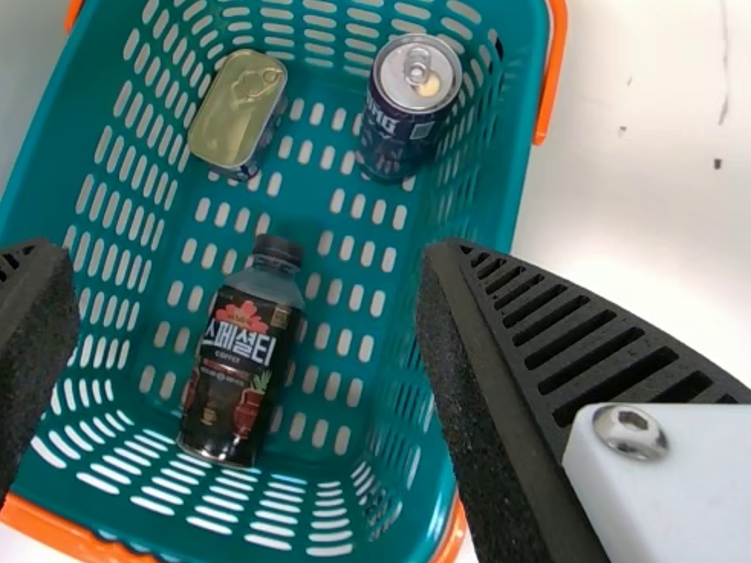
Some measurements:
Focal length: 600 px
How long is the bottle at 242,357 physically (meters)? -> about 0.162m
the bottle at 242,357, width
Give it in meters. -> about 0.066m
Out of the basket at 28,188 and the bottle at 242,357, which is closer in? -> the basket
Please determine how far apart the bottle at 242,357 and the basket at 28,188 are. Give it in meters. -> about 0.185m
